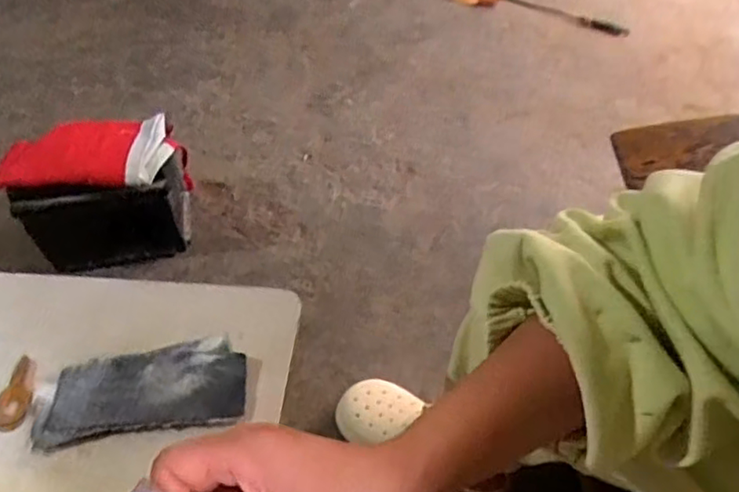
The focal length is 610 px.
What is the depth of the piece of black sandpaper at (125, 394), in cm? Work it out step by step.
Edges: (35, 417), (246, 383)
Physical size ≈ 15.6 cm
Apparent size = √((246 - 35)² + (417 - 383)²) = 214 px
Distance = focal length × physical size / apparent size = 610 × 15.6 / 214 = 44.5 cm
